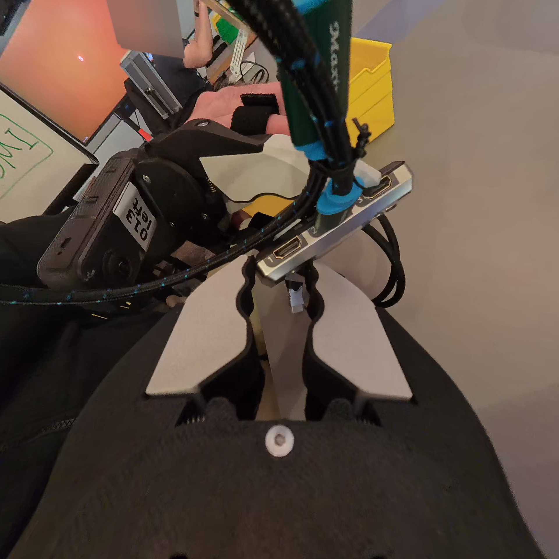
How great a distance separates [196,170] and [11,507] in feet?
0.95

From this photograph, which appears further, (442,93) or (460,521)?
(442,93)

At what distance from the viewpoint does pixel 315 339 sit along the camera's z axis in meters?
0.08

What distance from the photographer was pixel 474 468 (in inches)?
1.93

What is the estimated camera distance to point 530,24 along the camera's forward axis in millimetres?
312

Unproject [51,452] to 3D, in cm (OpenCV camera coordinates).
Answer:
(-19.9, 15.2, 20.5)

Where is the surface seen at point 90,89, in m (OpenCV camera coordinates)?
(-2.121, -2.131, 2.631)

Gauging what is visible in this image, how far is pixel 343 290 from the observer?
0.328ft

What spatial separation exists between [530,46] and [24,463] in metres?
0.70

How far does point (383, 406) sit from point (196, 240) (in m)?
0.17

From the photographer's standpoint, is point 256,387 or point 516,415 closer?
point 516,415

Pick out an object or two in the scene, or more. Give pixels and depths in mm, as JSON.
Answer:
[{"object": "grey table", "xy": [468, 272], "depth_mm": 225}, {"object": "small grey connector", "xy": [295, 297], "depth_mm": 308}, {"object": "yellow bin", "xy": [372, 87], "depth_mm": 319}, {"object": "blue collar", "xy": [332, 208], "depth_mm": 95}, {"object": "switch", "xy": [302, 260], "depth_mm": 122}]

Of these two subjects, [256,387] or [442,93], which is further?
[442,93]

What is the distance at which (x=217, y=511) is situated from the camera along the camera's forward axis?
0.04 metres

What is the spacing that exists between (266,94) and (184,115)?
203.5 centimetres

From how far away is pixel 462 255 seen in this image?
0.769 feet

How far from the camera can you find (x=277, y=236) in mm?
129

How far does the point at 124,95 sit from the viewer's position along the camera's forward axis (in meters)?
2.75
